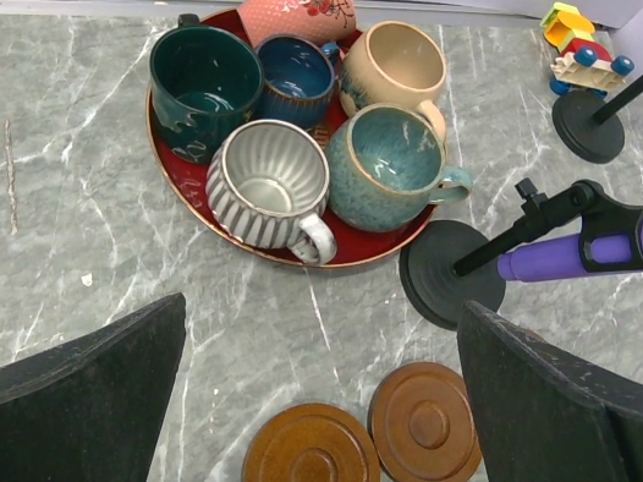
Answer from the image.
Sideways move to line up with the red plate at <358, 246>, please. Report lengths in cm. I'd say 2 cm to the right.
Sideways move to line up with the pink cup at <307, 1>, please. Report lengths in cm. I'd say 3 cm to the left.
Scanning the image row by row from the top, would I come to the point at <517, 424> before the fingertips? No.
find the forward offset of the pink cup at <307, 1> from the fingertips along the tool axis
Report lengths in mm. Close to 384 mm.
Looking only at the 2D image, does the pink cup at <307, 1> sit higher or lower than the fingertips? The pink cup at <307, 1> is higher in the 2D image.
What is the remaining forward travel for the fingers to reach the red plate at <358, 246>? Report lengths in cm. 21 cm.
